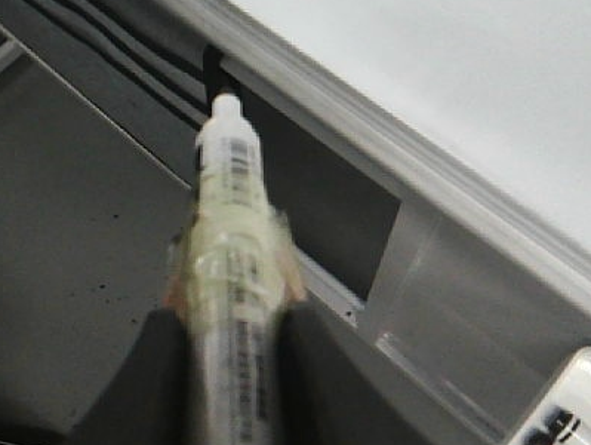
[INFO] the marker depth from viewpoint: 134 millimeters.
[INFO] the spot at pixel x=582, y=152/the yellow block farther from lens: Not visible.
